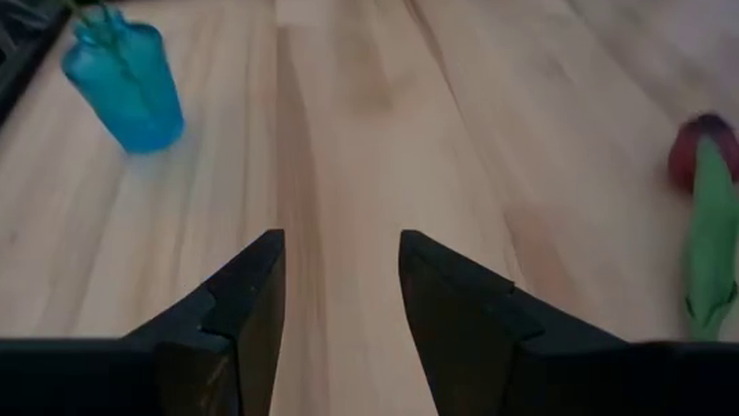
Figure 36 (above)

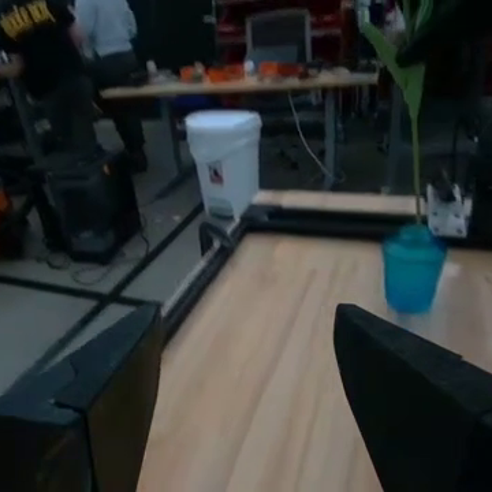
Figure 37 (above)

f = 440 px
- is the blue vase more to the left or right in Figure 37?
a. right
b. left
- a
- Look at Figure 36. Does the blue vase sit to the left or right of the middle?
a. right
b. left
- b
